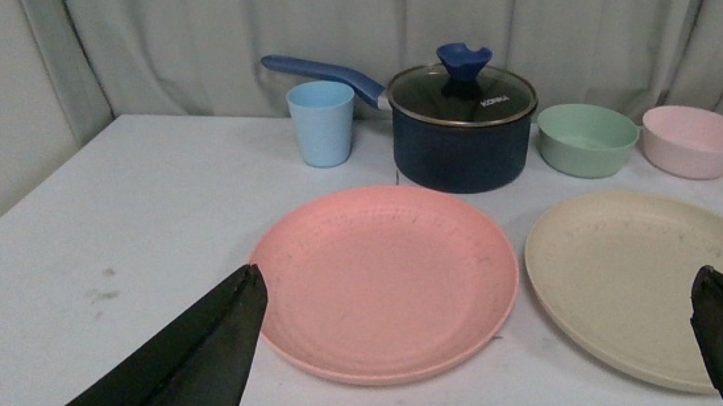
Work out how much the end effector should move sideways and vertically to point at the pink plate at [391, 282].
Answer:
Move 1.3 in left and 9.9 in down.
Moving forward 8 in along where it's aimed, does the hand stay short of the pink plate at [391, 282]? Write 1 for yes and 0 for no.
Answer:
1
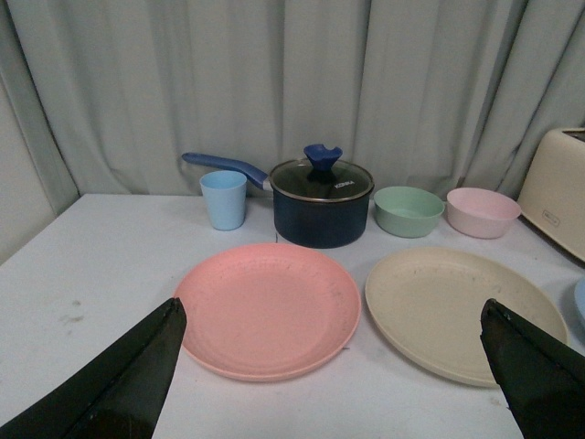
Work out how much the end effector should move sideways and vertically to point at the pink plate at [272, 310].
Answer:
Move 1.3 in left and 9.9 in down.
Moving forward 20 in along where it's aimed, does the hand stay short of the pink plate at [272, 310]? Write 1 for yes and 0 for no.
Answer:
0
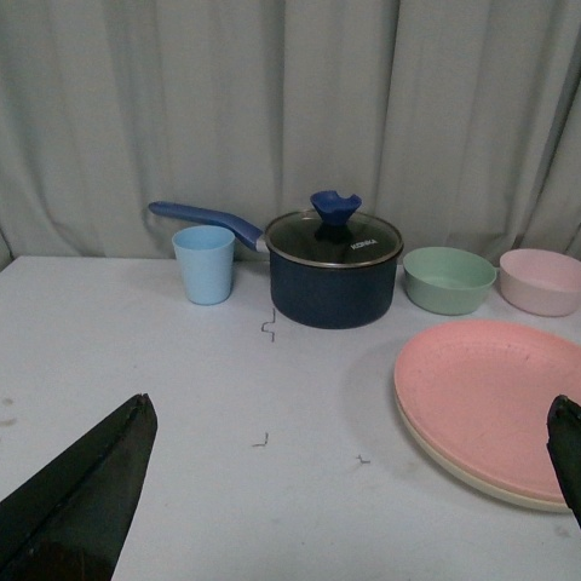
Moving forward 30 in along where it's aimed, does the hand stay short of the pink plate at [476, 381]? Write 1 for yes and 0 for no.
Answer:
0
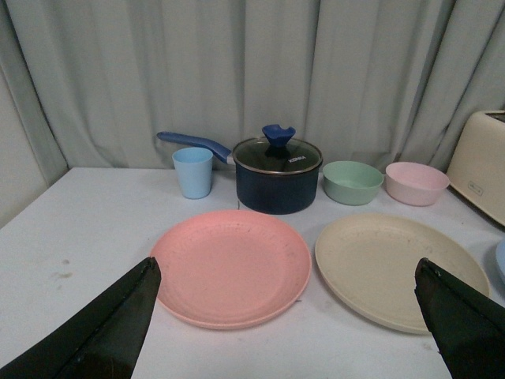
Moving forward 20 in along where it's aimed, does the hand stay short of the beige plate at [368, 253]? Write 1 for yes and 0 for no.
Answer:
0
